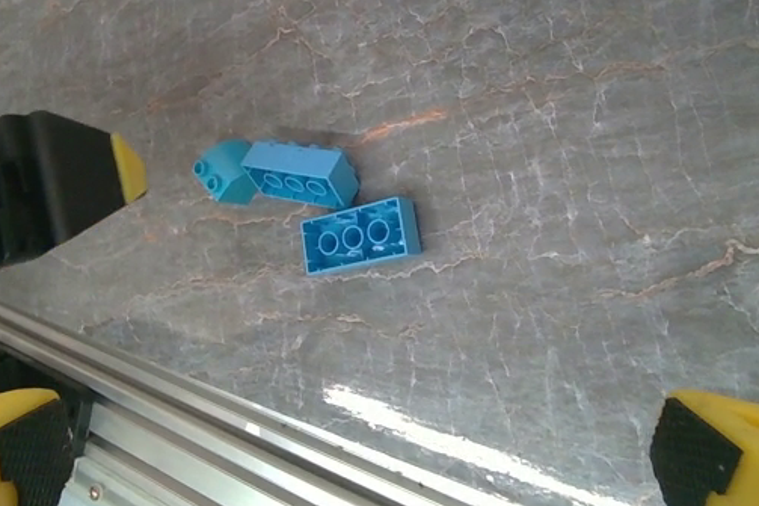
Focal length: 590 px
Prompt: Which direction, left or right, would the light blue brick seen at [219, 169] need to go to end up on the other side of the light blue lego seen at [356, 237] as seen by the camera?
Response: right

Prompt: From the camera's view, which side of the light blue brick seen at [219, 169] faces away from the light blue lego seen at [356, 237], right or left, so a sideways reach there won't hit the light blue lego seen at [356, 237]?
Response: left

